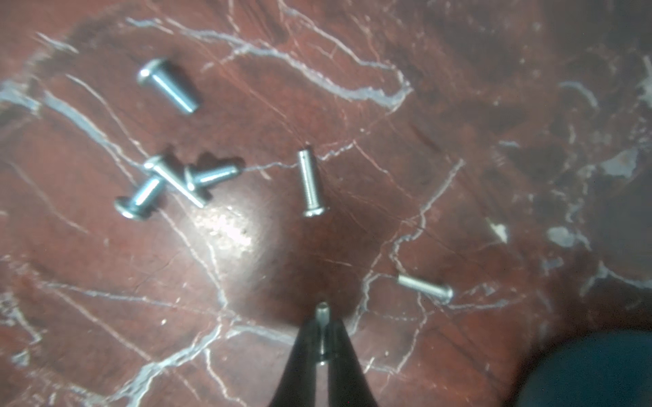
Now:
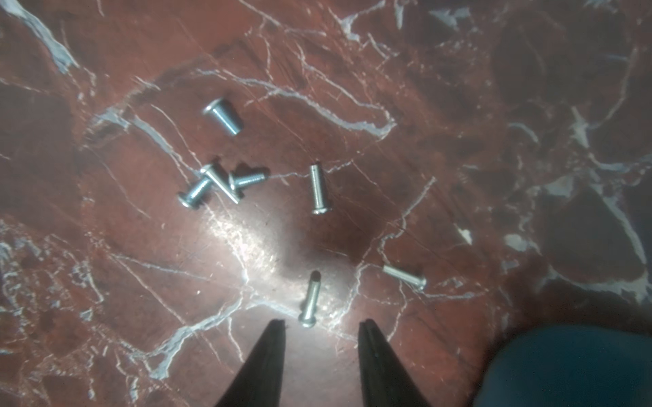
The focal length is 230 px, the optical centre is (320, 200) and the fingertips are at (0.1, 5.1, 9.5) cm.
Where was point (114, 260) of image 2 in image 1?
[47, 289]
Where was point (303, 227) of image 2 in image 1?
[294, 233]
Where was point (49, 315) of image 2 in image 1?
out of view
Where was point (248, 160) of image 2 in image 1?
[213, 148]
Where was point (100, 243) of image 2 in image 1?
[24, 269]
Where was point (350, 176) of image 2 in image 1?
[353, 163]
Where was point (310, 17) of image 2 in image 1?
out of view
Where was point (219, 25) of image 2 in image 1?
out of view
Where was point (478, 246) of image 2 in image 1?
[515, 244]
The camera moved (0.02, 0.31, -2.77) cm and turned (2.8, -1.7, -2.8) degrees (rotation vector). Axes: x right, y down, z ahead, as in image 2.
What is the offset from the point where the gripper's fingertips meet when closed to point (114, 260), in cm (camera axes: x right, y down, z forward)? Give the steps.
Match in image 1: (47, 289)
Lens distortion: small
With the camera's turn undone = (47, 289) rotated by (-2.8, 1.7, 2.8) degrees = (54, 286)
Disparity in x = 54 - 114 = -60 px
Pixels from centre = 54 - 320 = -266 px
Depth = (focal length * move right - pixels from centre * move ahead) / disparity = (230 * 0.02 - (-266) * (-2.77)) / (-60) = (4.6 - 736.82) / (-60) = -732.22 / (-60) = 12.2 cm
Right of the camera ≈ -11.0 cm
Down from the camera ≈ 3.0 cm
From the fingertips = (right, down, depth) - fingertips = (-11.0, 3.0, 12.2) - (0.1, 5.1, 9.5) = (-11.1, -2.1, 2.7) cm
Between the fingers? no
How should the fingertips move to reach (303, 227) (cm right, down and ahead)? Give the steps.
Match in image 1: (294, 233)
Lens distortion: small
With the camera's turn undone = (294, 233) rotated by (-2.8, 1.7, 2.8) degrees = (299, 243)
Disparity in y = 243 - 227 = 16 px
Pixels from centre = 243 - 200 = 43 px
Depth = (focal length * move down - pixels from centre * move ahead) / disparity = (230 * 0.31 - 43 * (-2.77)) / 16 = (71.3 - (-119.11)) / 16 = 190.41 / 16 = 11.9 cm
Right of the camera = (x - centre x) * depth / focal length = (303 - 320) * 11.9 / 230 = -0.9 cm
Down from the camera = (y - centre y) * depth / focal length = (227 - 200) * 11.9 / 230 = 1.4 cm
From the fingertips = (right, down, depth) - fingertips = (-0.9, 1.4, 11.9) - (0.1, 5.1, 9.5) = (-1.0, -3.7, 2.4) cm
Between the fingers? no
